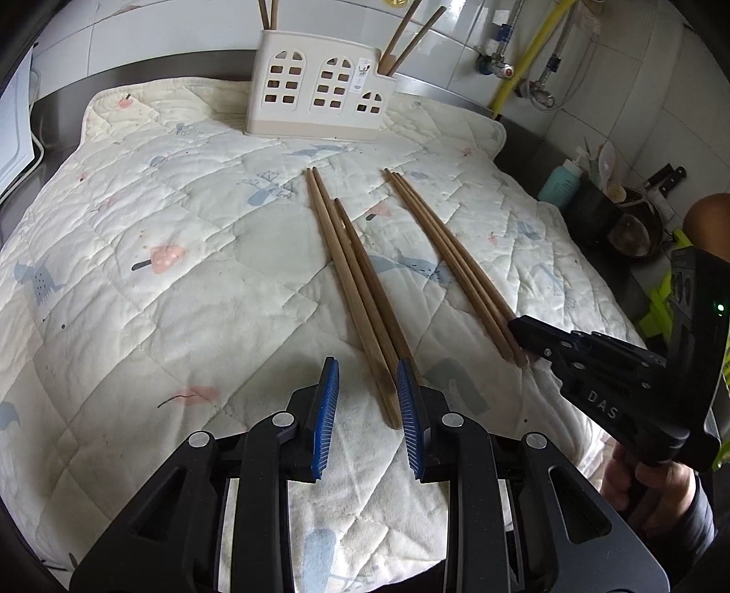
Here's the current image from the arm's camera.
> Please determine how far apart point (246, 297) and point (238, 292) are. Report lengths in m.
0.006 m
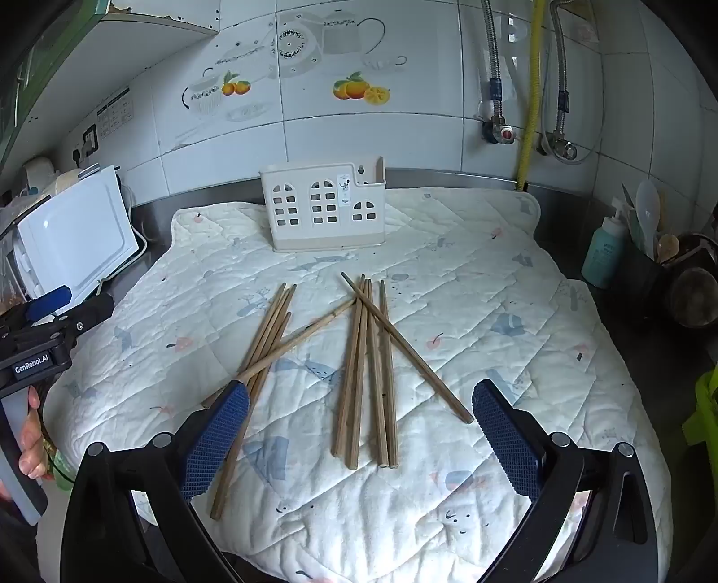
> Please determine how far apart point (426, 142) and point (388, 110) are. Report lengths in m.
0.091 m
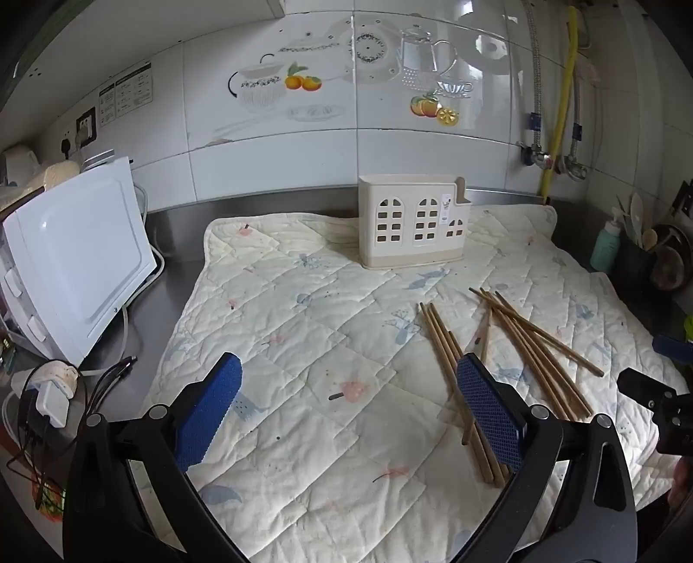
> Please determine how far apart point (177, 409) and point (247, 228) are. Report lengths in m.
0.449 m
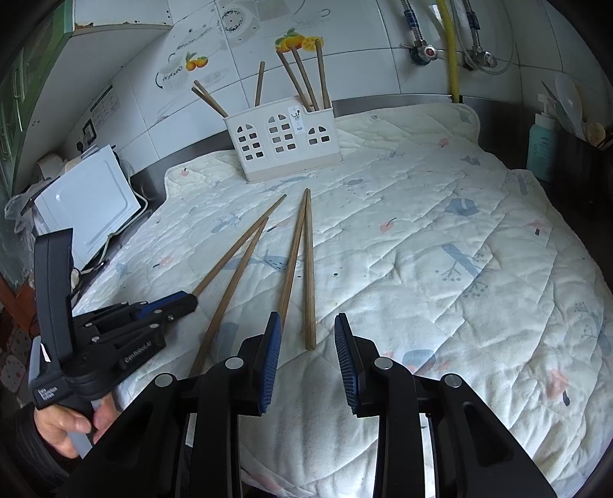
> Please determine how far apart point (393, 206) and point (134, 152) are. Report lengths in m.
0.766 m
